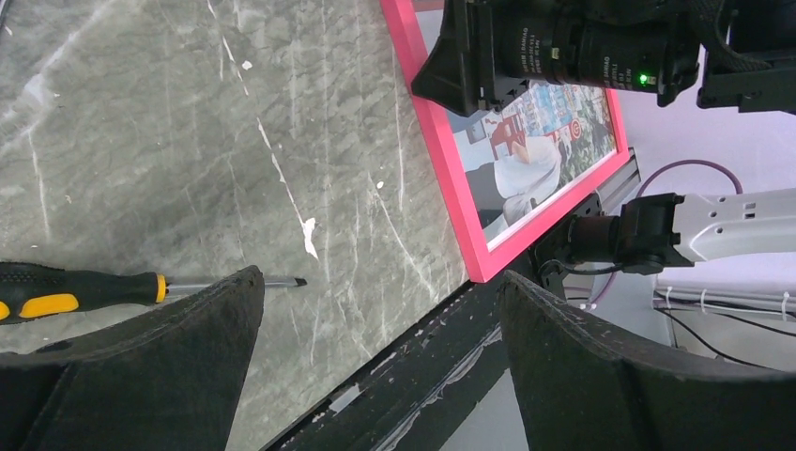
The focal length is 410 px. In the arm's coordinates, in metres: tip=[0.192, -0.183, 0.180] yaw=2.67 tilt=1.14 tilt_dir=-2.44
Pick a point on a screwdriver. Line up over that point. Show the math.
Screwdriver: at (42, 290)
Spot straight below the gripper: (229, 271)
Gap right in the image ≈ -0.097 m
Gap up in the image ≈ -0.010 m
Image right, in the arm's axes = (cos(yaw), sin(yaw)) = (cos(2.67), sin(2.67)) = (-0.891, 0.454)
Image up, in the arm's axes = (-sin(yaw), cos(yaw)) = (-0.454, -0.891)
Move = gap right × image right + gap up × image up = -0.097 × (-0.891, 0.454) + (-0.010) × (-0.454, -0.891) = (0.091, -0.035) m
Goal = tip + move = (0.192, -0.183) + (0.091, -0.035) = (0.283, -0.218) m
Length of the move = √(0.091² + (-0.035)²) = 0.097 m
Lined up before the move (within 0.02 m)? 0.097 ≥ 0.02, so no
